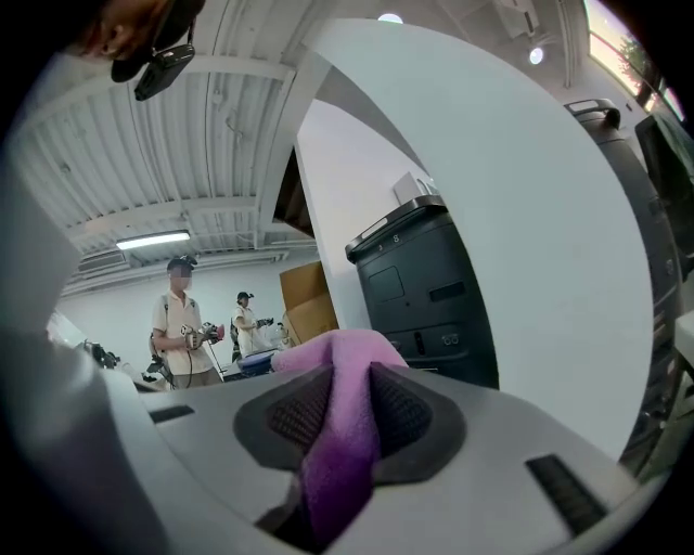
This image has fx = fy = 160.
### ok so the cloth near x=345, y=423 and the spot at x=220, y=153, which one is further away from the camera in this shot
the spot at x=220, y=153

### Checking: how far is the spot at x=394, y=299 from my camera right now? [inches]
roughly 25 in

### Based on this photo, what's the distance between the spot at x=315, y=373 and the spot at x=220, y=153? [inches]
roughly 90 in

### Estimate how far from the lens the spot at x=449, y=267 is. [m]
roughly 0.47 m

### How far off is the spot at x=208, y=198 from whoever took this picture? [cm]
roughly 167 cm

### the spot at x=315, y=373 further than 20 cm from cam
no

